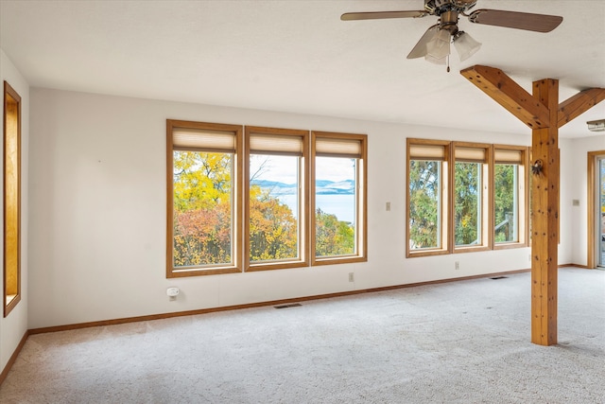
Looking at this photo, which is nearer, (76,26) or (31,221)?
(76,26)

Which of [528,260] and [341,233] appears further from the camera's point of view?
[528,260]

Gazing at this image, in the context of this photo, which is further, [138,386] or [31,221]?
[31,221]

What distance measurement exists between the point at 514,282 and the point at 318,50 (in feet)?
17.0

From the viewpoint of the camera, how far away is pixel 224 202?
5.08m

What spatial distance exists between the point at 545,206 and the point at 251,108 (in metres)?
3.33

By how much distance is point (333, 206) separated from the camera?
578cm

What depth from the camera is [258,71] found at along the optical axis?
3.60 metres

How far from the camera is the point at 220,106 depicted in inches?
194

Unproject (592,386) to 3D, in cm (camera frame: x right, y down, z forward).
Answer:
(208, 132, 298)

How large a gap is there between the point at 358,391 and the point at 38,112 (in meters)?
3.94

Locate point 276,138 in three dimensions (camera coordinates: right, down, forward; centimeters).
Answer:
(-33, -81, 530)

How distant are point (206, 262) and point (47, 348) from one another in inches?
70.8

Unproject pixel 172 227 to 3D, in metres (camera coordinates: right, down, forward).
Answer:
(-1.48, 0.29, 4.71)

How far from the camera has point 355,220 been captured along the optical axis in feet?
19.5

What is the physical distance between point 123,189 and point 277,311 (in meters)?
2.21

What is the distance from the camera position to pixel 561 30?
109 inches

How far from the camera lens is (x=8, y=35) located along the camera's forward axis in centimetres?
278

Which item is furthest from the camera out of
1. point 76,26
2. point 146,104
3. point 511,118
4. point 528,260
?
point 528,260

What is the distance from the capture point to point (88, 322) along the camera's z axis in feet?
14.2

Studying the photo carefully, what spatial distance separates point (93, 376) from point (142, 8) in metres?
2.65

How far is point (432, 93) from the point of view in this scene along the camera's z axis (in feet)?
14.5

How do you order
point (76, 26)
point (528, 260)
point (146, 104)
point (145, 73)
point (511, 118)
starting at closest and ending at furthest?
1. point (76, 26)
2. point (145, 73)
3. point (146, 104)
4. point (511, 118)
5. point (528, 260)
